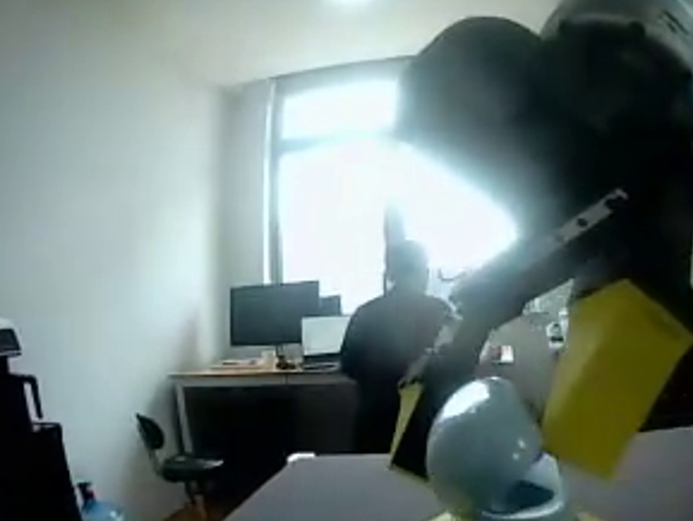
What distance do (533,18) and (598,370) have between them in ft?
9.423

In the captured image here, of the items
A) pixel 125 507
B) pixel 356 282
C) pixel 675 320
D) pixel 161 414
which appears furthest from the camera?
pixel 356 282

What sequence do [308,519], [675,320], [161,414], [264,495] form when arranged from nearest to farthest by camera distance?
1. [675,320]
2. [308,519]
3. [264,495]
4. [161,414]

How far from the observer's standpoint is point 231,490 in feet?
8.485

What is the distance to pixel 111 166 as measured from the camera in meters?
2.227

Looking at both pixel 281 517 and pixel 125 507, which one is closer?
pixel 281 517

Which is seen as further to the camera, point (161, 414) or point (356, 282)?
point (356, 282)

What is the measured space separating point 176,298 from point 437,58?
265.0 centimetres

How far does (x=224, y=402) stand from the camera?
2.652m

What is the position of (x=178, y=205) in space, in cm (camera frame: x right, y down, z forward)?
(-96.0, -32.0, 273.0)

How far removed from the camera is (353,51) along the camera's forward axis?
2.892 metres

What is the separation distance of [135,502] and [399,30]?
2.743 m

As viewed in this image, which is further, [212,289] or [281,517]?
[212,289]

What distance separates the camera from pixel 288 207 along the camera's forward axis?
10.307ft

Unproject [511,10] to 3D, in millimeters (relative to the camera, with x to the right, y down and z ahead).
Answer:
(781, -1379, 2404)

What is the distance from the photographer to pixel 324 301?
2515 mm

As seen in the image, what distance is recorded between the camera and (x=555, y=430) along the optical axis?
9.2cm

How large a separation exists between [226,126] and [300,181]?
26.42 inches

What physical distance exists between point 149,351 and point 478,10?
93.96 inches

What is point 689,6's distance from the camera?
219 millimetres

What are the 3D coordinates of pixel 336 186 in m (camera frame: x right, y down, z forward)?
(-0.071, -0.446, 3.058)

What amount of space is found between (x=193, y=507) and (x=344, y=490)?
2.176 m

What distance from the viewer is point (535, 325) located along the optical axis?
7.579 ft
